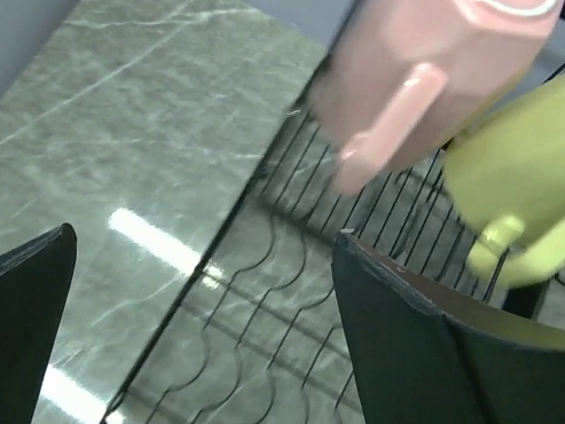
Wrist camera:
1. A card covers exactly one half of the image, right or left. Which half must it be if the pink cup seen at (453, 29) is showing? Answer in JSON.
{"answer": "left"}
2. Going by the picture, should the pale yellow cup seen at (516, 170) be shifted right or left to make it more off-centre? Answer in JSON.
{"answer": "right"}
3. To centre the pink cup seen at (453, 29), which direction would be productive to pan, right or left? Answer in JSON.
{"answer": "right"}
